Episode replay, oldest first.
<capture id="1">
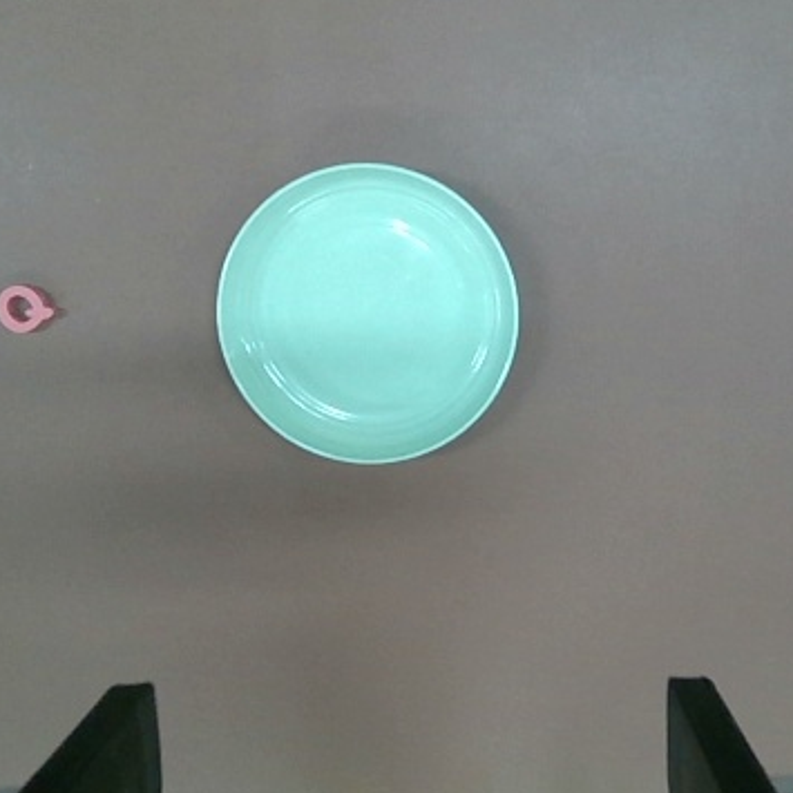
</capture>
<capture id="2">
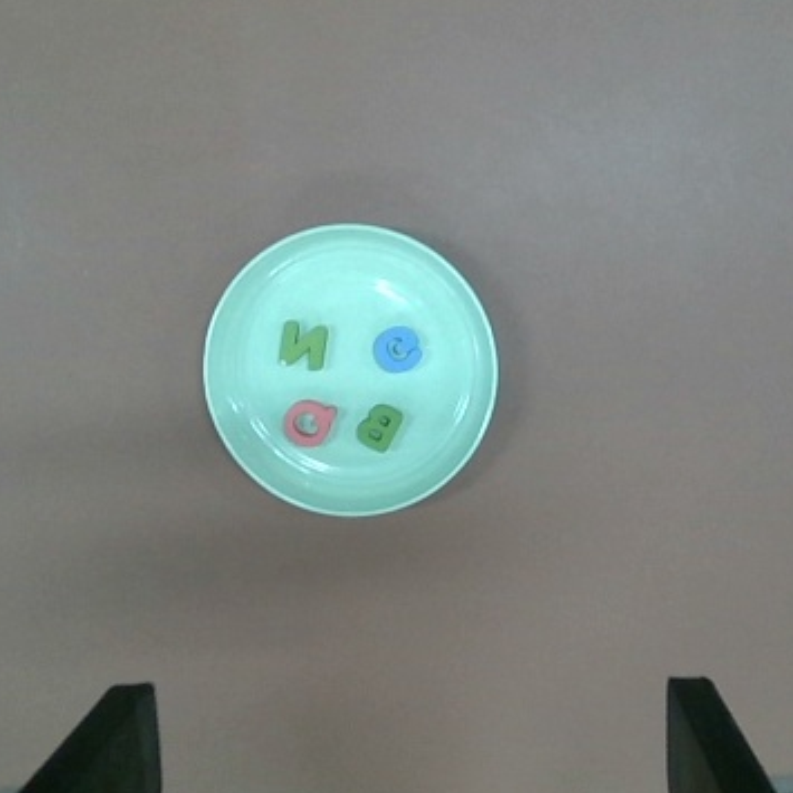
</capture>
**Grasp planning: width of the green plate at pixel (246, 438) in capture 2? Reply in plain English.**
The true width of the green plate at pixel (246, 438) in capture 2 is 200 mm.

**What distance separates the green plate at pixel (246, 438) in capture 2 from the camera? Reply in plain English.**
The image puts the green plate at pixel (246, 438) in capture 2 at a depth of 599 mm.

